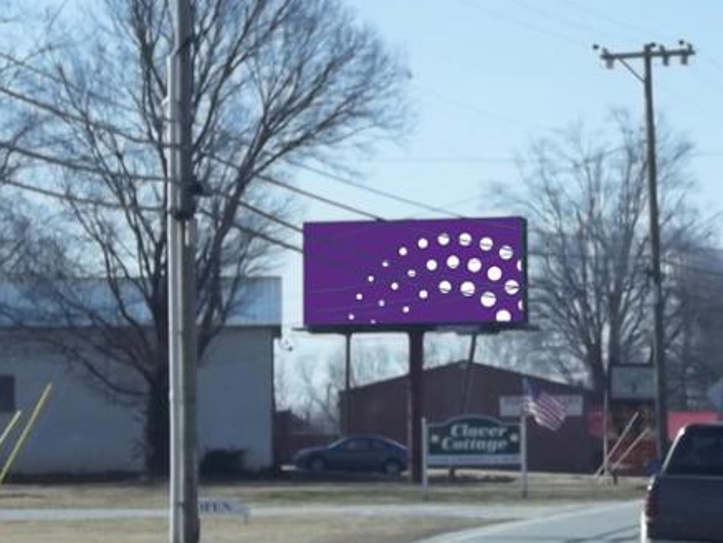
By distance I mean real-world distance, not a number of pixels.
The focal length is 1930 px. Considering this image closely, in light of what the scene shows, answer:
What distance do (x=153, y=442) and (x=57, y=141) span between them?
13.9 metres

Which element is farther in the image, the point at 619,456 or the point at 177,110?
the point at 619,456

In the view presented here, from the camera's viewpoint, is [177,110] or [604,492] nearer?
[177,110]

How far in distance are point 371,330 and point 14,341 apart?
13886 millimetres

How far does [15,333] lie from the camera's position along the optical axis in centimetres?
6457

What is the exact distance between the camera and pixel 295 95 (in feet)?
188

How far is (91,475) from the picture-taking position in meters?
66.1

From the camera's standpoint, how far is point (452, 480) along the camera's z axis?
2358 inches

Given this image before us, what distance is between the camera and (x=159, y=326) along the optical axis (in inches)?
2410

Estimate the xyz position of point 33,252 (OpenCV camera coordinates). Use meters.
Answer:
(-10.04, -0.57, 60.24)

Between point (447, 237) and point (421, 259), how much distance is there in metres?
1.02

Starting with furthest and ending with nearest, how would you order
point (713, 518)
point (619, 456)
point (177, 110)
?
1. point (619, 456)
2. point (177, 110)
3. point (713, 518)

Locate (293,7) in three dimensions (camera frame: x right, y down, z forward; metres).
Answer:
(-1.97, -7.72, 57.26)

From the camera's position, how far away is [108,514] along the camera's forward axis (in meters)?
44.1

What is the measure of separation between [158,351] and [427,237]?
10.4 m

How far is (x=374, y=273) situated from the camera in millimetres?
56959

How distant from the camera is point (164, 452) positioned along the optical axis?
62.3m

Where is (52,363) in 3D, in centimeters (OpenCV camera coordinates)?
(-1061, 317, 6720)

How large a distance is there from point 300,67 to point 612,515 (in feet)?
71.5

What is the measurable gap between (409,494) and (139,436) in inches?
717

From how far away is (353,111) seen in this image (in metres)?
57.9

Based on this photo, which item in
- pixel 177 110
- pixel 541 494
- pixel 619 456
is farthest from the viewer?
pixel 619 456

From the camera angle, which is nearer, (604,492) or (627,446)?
(604,492)
